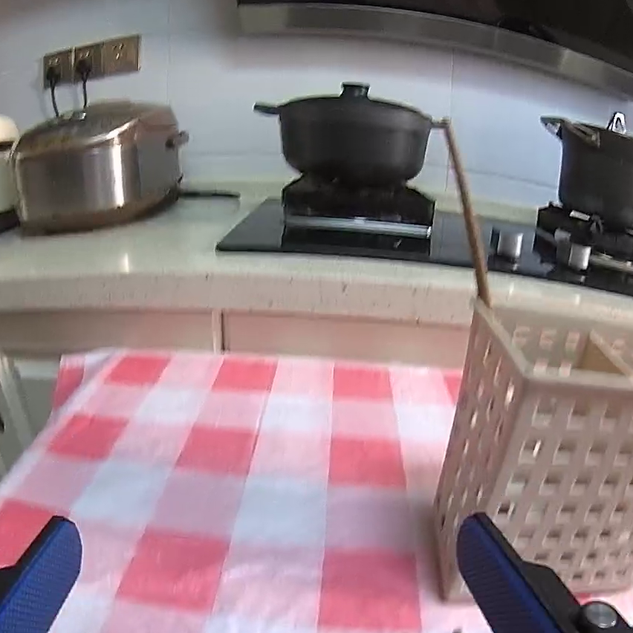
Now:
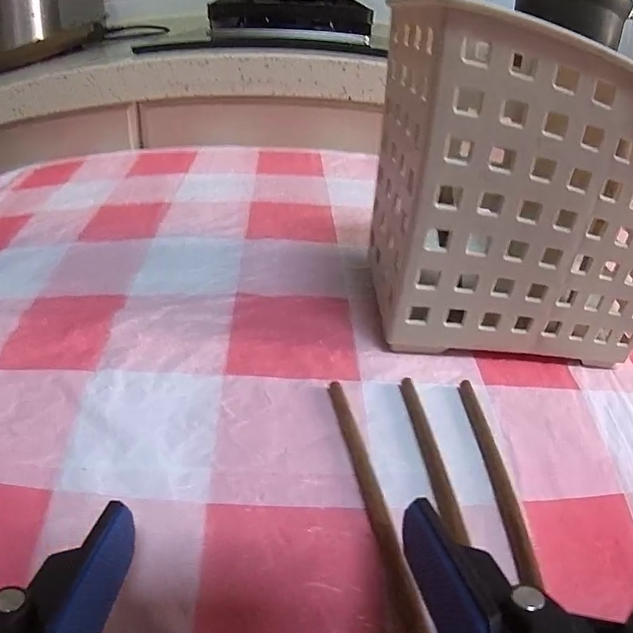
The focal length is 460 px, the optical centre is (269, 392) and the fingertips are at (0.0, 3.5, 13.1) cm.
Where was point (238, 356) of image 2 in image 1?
[327, 610]
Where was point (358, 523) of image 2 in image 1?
out of view
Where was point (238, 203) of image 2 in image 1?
[318, 437]
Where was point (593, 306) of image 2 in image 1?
[611, 558]
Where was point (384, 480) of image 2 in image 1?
out of view
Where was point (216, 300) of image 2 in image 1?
[307, 553]
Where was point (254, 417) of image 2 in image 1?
out of view
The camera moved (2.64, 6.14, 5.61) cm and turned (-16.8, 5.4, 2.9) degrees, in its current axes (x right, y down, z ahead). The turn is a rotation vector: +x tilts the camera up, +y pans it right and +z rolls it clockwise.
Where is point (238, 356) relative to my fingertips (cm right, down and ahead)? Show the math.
Same point in image 1: (327, 610)
Lens distortion: too large to triangulate
Depth by eye ≈ 19.7 cm
Right of the camera = (x - centre x) · depth / focal length = (238 - 269) · 19.7 / 460 = -1.3 cm
Down from the camera = (y - centre y) · depth / focal length = (356 - 392) · 19.7 / 460 = -1.5 cm
Offset = (right, down, depth) - fingertips = (-1.3, -1.5, 19.7) - (0.0, 3.5, 13.1) = (-1.3, -5.0, 6.6) cm
Between the fingers? no
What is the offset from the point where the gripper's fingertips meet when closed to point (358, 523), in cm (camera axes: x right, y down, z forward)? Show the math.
Same point in image 1: out of view, so can't triangulate
Depth by eye ≈ 14.5 cm
Right of the camera ≈ 2.9 cm
Down from the camera ≈ 4.3 cm
Offset = (right, down, depth) - fingertips = (2.9, 4.3, 14.5) - (0.0, 3.5, 13.1) = (2.9, 0.8, 1.4) cm
Between the fingers? maybe
